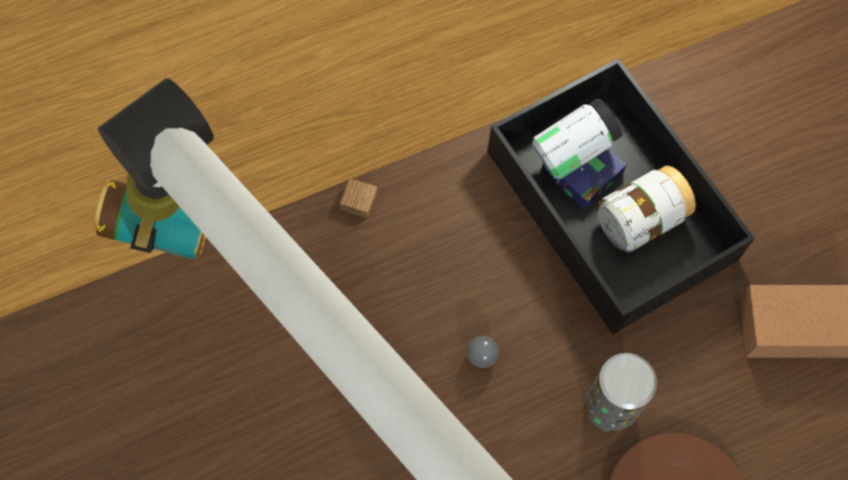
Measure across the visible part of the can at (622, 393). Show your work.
True size ≈ 6.3 cm
Endpoints: (596, 378), (644, 407)
Size in pixels = √((644 − 596)² + (407 − 378)²) = 56 px
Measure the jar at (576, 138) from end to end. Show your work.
True size ≈ 10.5 cm
Endpoints: (542, 161), (612, 115)
Size in pixels = √((612 − 542)² + (161 − 115)²) = 84 px
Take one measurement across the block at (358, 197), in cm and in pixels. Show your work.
True size ≈ 4.3 cm
Endpoints: (353, 213), (363, 183)
Size in pixels = √((363 − 353)² + (213 − 183)²) = 32 px
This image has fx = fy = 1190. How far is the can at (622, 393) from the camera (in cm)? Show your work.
Depth = focal length × true size ÷ size in pixels = 1190 × 6.3 ÷ 56 = 133.9 cm
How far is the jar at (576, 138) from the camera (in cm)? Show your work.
Depth = focal length × true size ÷ size in pixels = 1190 × 10.5 ÷ 84 = 148.8 cm
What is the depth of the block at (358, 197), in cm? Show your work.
Depth = focal length × true size ÷ size in pixels = 1190 × 4.3 ÷ 32 = 159.9 cm
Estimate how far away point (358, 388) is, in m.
0.959
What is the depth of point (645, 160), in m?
1.601
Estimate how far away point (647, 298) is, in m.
1.450
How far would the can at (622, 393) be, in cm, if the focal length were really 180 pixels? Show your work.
Depth = focal length × true size ÷ size in pixels = 180 × 6.3 ÷ 56 = 20.2 cm
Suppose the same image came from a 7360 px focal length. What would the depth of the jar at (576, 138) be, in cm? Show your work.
Depth = focal length × true size ÷ size in pixels = 7360 × 10.5 ÷ 84 = 920.0 cm
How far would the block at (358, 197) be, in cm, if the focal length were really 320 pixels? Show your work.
Depth = focal length × true size ÷ size in pixels = 320 × 4.3 ÷ 32 = 43.0 cm
